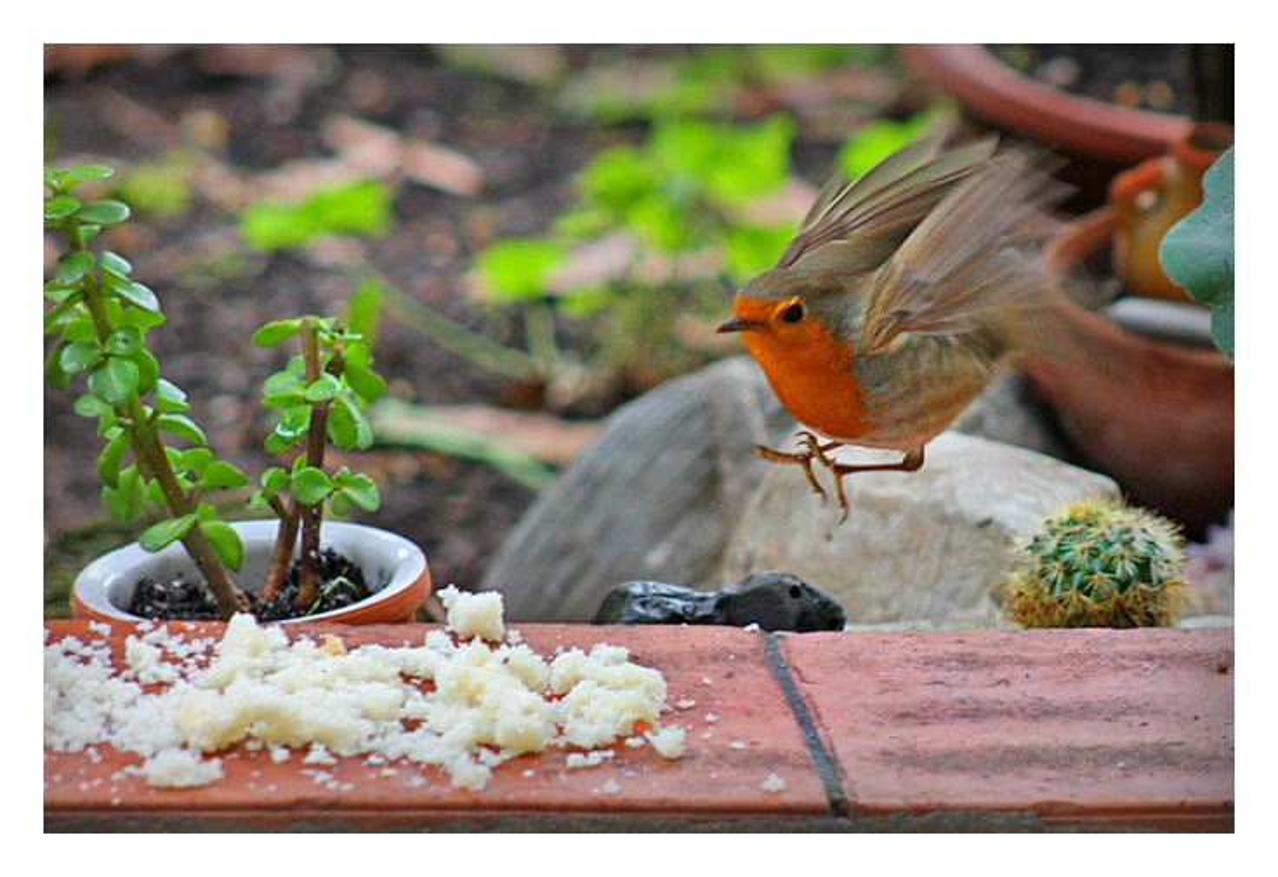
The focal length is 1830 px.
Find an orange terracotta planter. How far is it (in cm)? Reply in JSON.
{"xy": [353, 542], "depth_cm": 64.9}
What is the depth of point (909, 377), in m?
0.501
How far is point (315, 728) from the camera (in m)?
0.528
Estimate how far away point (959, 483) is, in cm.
72.2
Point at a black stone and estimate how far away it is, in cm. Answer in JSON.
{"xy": [726, 605], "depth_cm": 63.4}
